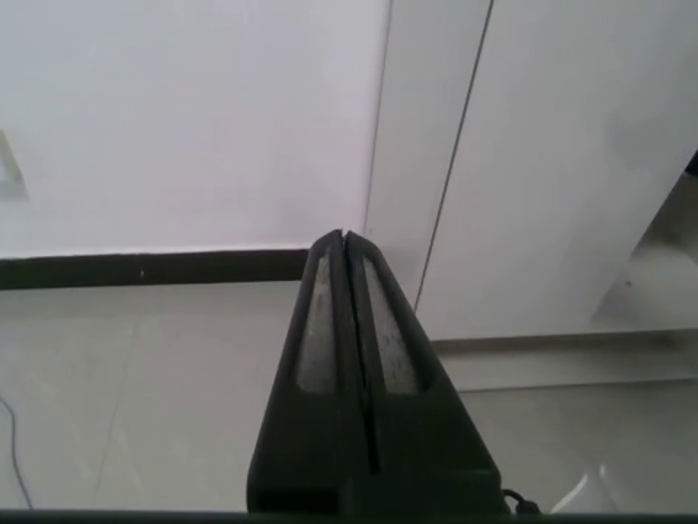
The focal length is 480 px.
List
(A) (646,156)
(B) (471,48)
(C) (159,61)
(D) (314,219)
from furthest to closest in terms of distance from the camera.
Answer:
(D) (314,219)
(C) (159,61)
(A) (646,156)
(B) (471,48)

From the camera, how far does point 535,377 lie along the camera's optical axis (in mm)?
734

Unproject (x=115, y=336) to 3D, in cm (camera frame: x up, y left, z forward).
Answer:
(-11.7, 36.5, 70.1)

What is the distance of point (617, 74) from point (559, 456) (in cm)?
49.7

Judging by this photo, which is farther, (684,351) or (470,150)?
(684,351)

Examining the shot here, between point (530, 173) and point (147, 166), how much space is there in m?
0.50

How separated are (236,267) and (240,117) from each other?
25.5 cm

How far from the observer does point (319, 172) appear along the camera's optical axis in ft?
2.32

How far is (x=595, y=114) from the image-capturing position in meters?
0.43

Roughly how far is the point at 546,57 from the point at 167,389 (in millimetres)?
601

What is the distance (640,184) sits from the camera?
492 mm

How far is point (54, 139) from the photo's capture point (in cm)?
60.5

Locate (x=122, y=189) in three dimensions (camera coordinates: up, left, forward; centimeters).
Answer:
(10.6, 33.5, 66.7)

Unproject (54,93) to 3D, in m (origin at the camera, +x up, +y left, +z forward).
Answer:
(0.216, 0.378, 0.570)

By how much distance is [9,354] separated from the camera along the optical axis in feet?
2.16

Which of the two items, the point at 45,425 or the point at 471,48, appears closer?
the point at 471,48

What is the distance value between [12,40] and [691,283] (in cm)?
97.9

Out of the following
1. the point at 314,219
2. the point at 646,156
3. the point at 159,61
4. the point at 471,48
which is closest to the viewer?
the point at 471,48

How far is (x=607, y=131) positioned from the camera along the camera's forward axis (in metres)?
0.44

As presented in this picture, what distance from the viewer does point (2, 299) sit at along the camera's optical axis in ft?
2.36

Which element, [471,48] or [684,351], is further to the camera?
[684,351]

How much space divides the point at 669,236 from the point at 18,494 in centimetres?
100.7

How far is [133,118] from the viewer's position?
607mm
